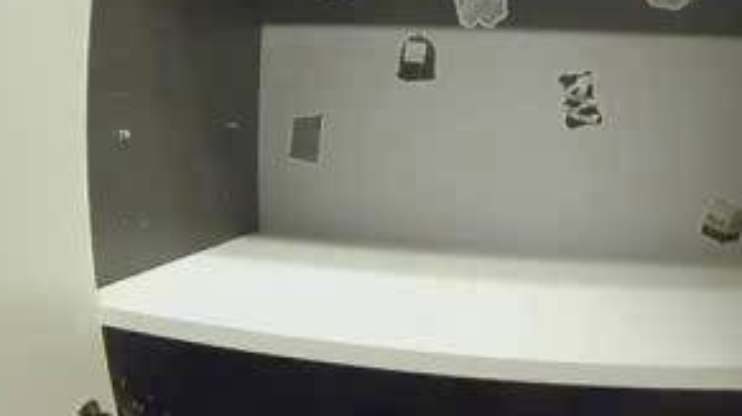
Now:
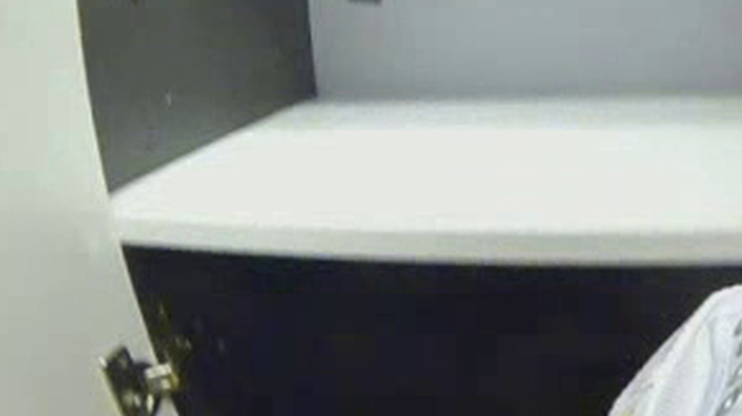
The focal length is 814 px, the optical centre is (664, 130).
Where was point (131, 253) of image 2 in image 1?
[108, 333]
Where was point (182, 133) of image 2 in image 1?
[153, 250]
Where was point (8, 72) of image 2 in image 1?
[35, 194]
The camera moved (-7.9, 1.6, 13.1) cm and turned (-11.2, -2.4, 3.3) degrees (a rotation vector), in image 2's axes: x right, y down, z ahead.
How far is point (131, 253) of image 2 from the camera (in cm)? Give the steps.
Match in image 1: (108, 333)
Lens distortion: too large to triangulate
Depth ≈ 33.5 cm
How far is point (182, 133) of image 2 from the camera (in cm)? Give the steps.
Match in image 1: (153, 250)
Lens distortion: too large to triangulate
Depth ≈ 39.4 cm
